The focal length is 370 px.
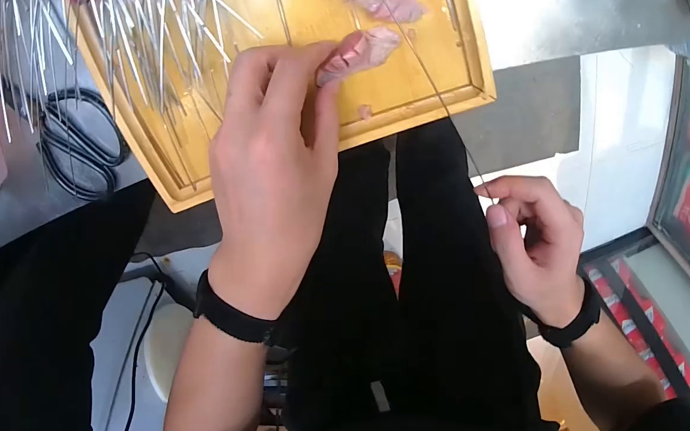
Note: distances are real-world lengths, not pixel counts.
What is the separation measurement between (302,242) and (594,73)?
1.281m

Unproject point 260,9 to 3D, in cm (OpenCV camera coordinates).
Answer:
(-5.6, -12.6, 19.5)

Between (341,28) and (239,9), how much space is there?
0.067 metres

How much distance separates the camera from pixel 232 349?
0.218 m

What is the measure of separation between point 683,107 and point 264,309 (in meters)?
1.696

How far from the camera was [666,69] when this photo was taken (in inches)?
36.85

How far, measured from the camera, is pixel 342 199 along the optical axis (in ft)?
2.083

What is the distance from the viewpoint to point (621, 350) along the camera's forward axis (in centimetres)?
24.4

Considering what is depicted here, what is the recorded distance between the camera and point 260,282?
0.206m

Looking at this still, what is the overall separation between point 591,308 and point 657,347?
5.157 feet

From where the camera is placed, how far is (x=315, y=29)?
0.681 ft

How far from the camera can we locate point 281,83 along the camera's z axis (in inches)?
6.74

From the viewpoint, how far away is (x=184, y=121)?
9.24 inches

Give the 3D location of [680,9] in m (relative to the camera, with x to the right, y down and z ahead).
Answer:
(0.325, -0.199, 0.195)

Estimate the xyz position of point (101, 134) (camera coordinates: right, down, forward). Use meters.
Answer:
(-0.199, -0.060, 0.239)

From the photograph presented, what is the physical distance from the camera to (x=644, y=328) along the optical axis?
119.4cm

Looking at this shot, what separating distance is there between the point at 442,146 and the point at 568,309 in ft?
1.606

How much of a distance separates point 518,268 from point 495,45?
16.1 cm
